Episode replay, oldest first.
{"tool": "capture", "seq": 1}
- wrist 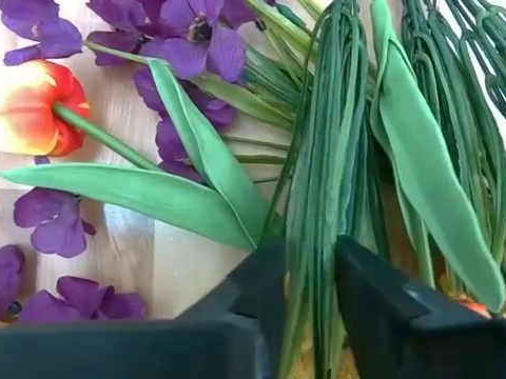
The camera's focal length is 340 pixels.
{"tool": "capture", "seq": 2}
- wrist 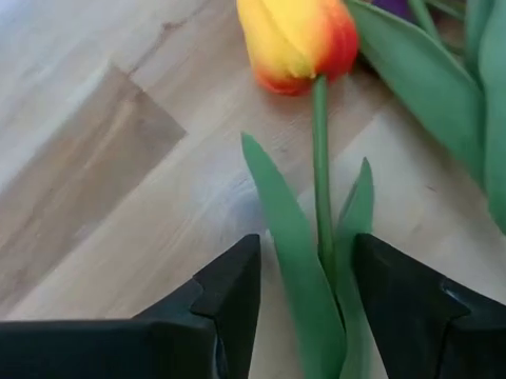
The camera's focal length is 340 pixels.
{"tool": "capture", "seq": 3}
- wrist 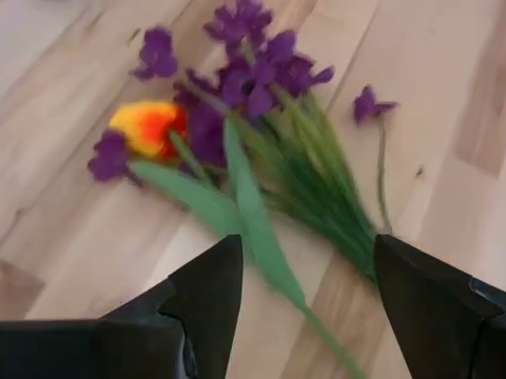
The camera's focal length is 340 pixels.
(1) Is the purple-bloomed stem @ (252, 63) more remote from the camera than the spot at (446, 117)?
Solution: Nope
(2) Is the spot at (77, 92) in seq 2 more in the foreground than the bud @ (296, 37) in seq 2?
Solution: Nope
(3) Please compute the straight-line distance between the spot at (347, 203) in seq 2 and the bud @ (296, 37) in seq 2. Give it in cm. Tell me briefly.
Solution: Close to 5.4 cm.
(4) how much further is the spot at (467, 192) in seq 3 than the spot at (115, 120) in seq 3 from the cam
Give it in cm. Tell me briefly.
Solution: Estimated 3.4 cm.
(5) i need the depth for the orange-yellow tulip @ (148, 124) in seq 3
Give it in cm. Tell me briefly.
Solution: 18.5 cm from the camera.
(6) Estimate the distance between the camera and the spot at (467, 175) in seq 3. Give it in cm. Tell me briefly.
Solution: Looks like 22.9 cm.
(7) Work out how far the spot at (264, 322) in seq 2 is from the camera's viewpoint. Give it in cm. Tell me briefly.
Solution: It's about 10.9 cm away.
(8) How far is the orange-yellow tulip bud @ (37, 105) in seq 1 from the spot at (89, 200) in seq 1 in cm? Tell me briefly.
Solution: Roughly 4.2 cm.
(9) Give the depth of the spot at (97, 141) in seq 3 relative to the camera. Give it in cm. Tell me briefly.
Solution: Its depth is about 21.0 cm.
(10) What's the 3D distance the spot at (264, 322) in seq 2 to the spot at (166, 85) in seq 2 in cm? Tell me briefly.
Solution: Approximately 9.0 cm.
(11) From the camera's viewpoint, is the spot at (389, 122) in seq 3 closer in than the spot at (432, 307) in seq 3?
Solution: Nope
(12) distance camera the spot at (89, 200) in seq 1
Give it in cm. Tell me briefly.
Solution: The depth is 14.1 cm.
